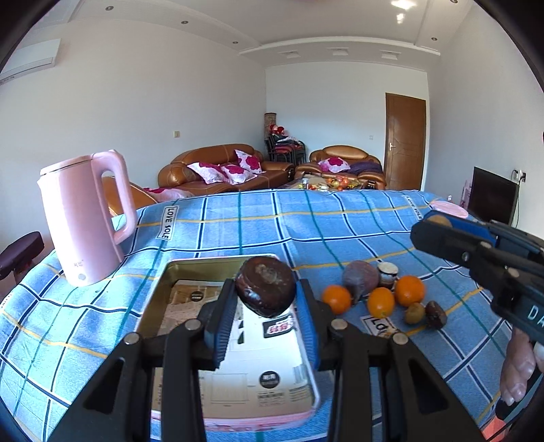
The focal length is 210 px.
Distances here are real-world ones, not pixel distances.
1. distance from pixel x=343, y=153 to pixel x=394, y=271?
3.82 meters
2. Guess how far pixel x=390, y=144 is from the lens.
3.35 meters
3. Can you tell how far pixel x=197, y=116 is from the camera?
2.60 meters
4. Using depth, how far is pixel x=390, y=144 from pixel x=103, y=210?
4.49 meters
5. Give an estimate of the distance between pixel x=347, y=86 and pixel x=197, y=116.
3.01 meters
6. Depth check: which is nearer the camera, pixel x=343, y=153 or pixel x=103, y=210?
Pixel x=103, y=210
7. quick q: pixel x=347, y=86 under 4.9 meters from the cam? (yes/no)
Yes
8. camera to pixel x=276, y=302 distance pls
0.11 meters
